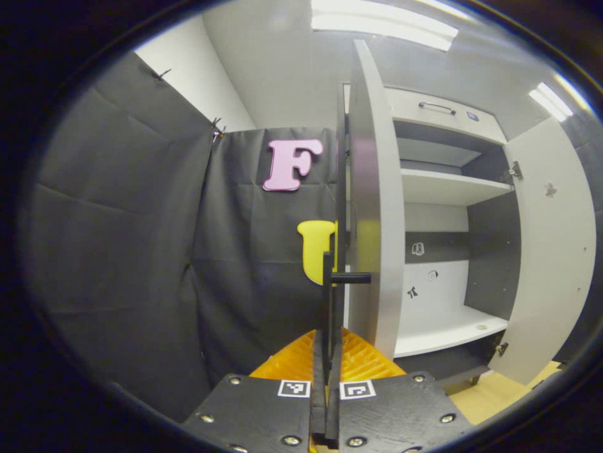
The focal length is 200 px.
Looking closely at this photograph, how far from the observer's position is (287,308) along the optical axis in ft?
2.935

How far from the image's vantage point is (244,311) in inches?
35.63

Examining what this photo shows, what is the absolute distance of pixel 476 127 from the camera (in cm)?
31.2

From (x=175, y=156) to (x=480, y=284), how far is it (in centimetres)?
140.2

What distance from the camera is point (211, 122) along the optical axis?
0.996 meters

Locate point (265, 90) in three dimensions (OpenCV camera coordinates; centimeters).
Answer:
(-49.6, -180.9, 183.7)

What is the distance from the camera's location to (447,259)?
0.588 m

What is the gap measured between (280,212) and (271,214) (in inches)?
1.90

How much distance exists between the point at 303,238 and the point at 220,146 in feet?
2.632

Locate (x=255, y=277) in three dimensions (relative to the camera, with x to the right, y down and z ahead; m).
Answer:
(-0.223, 0.276, 0.920)

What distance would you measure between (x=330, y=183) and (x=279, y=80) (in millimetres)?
1788

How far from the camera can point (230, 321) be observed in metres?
0.895

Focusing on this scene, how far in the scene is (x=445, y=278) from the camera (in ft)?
1.916

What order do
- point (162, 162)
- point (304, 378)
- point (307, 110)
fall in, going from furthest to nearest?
point (307, 110), point (162, 162), point (304, 378)

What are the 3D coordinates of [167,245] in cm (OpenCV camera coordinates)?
(-58.7, 8.6, 73.0)

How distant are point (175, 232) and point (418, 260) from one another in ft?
3.301

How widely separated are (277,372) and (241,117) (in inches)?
103.03

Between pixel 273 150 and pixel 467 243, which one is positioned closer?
pixel 467 243

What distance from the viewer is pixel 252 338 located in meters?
0.902

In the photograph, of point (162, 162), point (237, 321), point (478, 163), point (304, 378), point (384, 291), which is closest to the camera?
point (304, 378)

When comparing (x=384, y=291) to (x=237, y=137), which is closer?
(x=384, y=291)

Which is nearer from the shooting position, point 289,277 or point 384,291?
point 384,291

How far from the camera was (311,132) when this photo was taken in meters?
1.040
